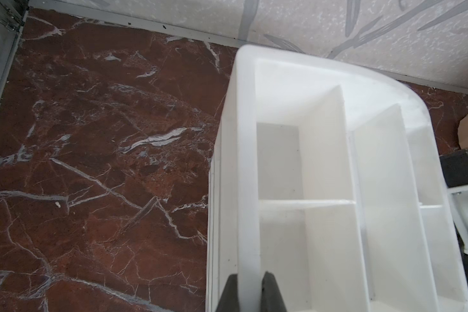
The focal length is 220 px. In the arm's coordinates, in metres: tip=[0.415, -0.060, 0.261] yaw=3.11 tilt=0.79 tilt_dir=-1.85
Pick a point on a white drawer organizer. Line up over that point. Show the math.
White drawer organizer: pixel (341, 178)
Spot straight below the gripper: (252, 284)
Error right in the picture ≈ 0.051 m
Error up in the picture ≈ 0.048 m
Picture right, in the arm's axes = (cos(yaw), sin(yaw)) = (cos(3.11), sin(3.11)) = (-1.000, 0.032)
Picture up, in the arm's axes = (-sin(yaw), cos(yaw)) = (-0.032, -1.000)
Move = error right × picture right + error up × picture up = 0.051 × (-1.000, 0.032) + 0.048 × (-0.032, -1.000) = (-0.053, -0.046) m
Target = tip + move = (0.415, -0.060) + (-0.053, -0.046) = (0.362, -0.106) m
Distance to move = √((-0.053)² + (-0.046)²) = 0.070 m
Lined up before moving (within 0.02 m)? 0.070 ≥ 0.02, so no
